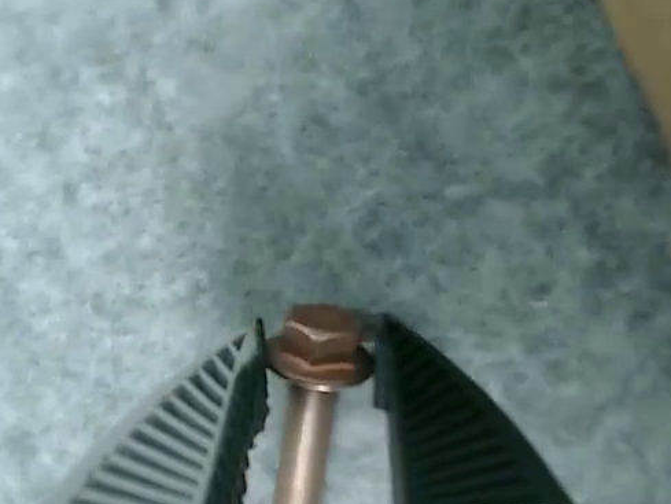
Estimate the camera's range to pixel (x=96, y=276). In mm, please. No need to be exact.
Answer: The range from the camera to pixel (x=96, y=276) is 126 mm.
Estimate the real-world distance between pixel (x=286, y=121) and pixel (x=212, y=273). In mm, please. No need to be exact.
Answer: In the real scene, pixel (x=286, y=121) and pixel (x=212, y=273) are separated by 33 mm, point to point.
How far is pixel (x=238, y=295) from where the picture was taken (mm)? No need to be exact.
Answer: The depth of pixel (x=238, y=295) is 123 mm.
What's the length of the vector from pixel (x=614, y=261) to pixel (x=238, y=295) (mm)? No need to be exact.
Answer: A string stretched from pixel (x=614, y=261) to pixel (x=238, y=295) would measure 71 mm.
Along the viewing direction, how far away is pixel (x=614, y=261) (mm)? No need to be exact.
Answer: The range from the camera to pixel (x=614, y=261) is 113 mm.
